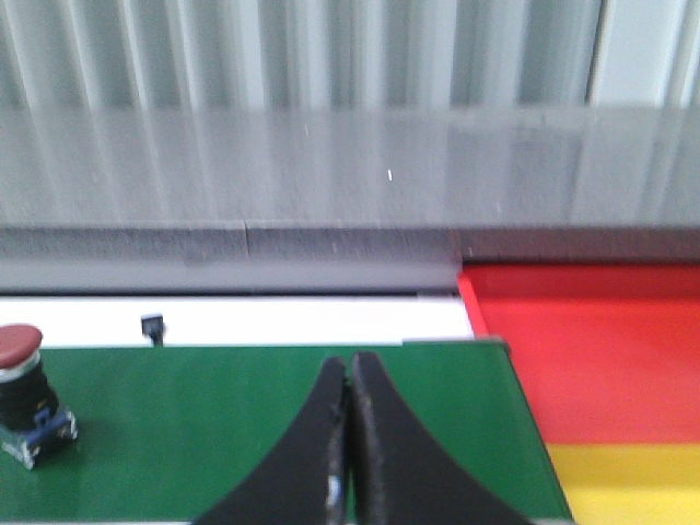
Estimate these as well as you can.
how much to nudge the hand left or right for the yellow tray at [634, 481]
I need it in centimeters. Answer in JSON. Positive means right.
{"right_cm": 18.5}
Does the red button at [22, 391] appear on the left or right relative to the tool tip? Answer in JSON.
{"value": "left"}
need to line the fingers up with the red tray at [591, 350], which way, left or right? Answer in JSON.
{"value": "right"}
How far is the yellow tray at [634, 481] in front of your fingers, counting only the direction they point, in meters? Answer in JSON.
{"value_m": 0.183}
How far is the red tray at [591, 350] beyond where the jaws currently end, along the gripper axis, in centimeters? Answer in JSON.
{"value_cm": 33.2}
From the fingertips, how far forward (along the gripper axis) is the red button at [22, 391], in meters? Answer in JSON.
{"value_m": 0.145}
